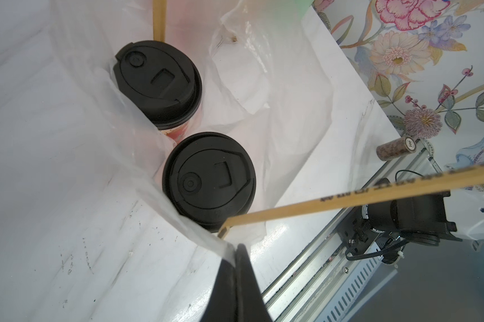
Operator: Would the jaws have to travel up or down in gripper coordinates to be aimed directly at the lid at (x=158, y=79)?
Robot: Up.
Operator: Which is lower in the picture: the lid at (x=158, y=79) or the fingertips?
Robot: The fingertips.
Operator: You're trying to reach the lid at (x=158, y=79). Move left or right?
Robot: Left.
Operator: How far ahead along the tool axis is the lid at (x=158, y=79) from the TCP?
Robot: Around 11.9 centimetres.
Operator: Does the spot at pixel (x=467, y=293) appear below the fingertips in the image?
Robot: Yes.
